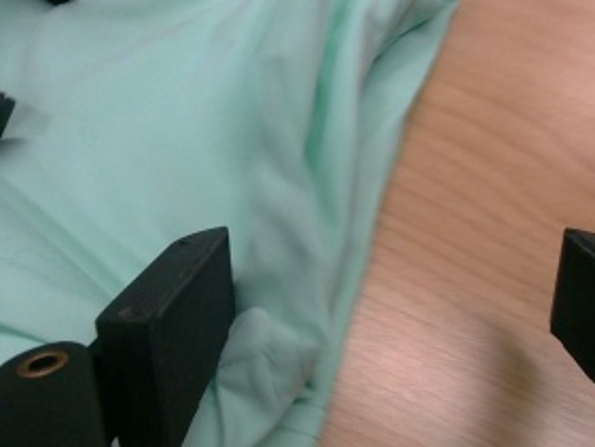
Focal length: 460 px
Could you estimate how far the cloth @ column 168, row 136 is from the camera?
(A) 5.8 centimeters
(B) 1.2 centimeters
(C) 12.6 centimeters
(D) 2.7 centimeters
=> (C)
Give me the range from the camera to the spot at column 553, row 18.
(A) 4.9 centimeters
(B) 17.9 centimeters
(C) 34.1 centimeters
(D) 9.4 centimeters
=> (B)
Length of the straight line joining the spot at column 289, row 79 and the cloth @ column 168, row 136?
(A) 1.7 centimeters
(B) 3.5 centimeters
=> (B)
What distance separates the spot at column 289, row 79 from the camera?
(A) 11.6 centimeters
(B) 2.8 centimeters
(C) 23.5 centimeters
(D) 5.8 centimeters
=> (A)
Give me the depth of the spot at column 490, row 221.
(A) 8.4 centimeters
(B) 12.8 centimeters
=> (B)
